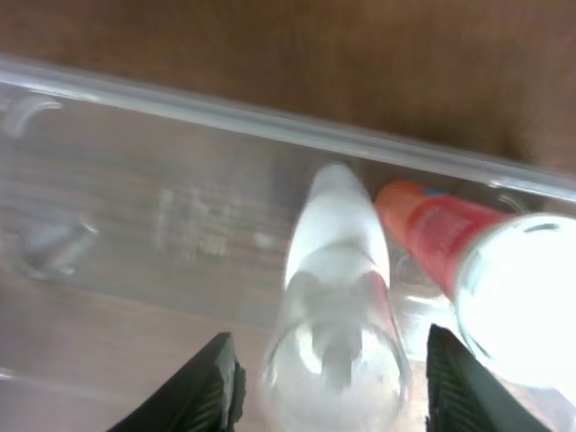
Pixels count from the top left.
lateral correction for the container at (59, 146): left
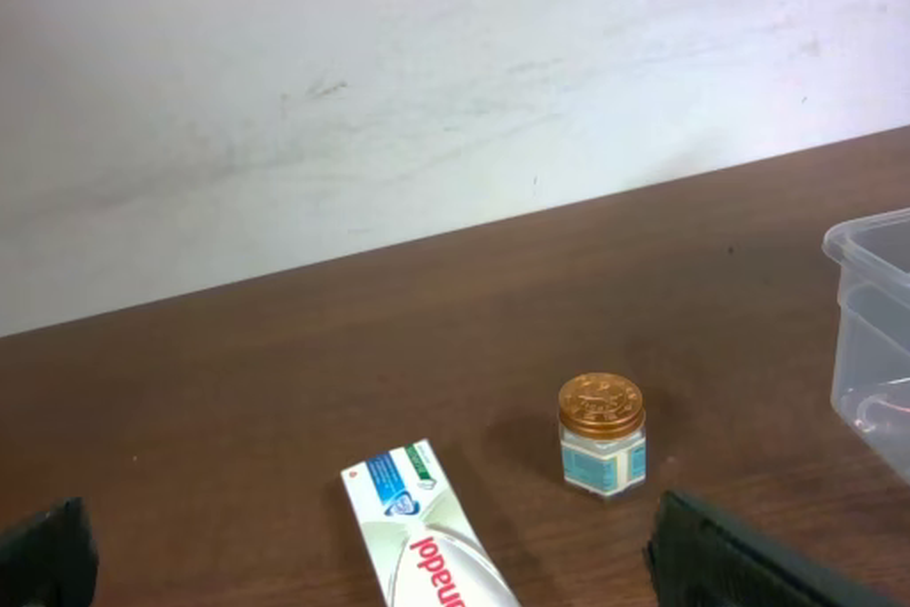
lateral correction for the white Panadol box at (449, 597): right
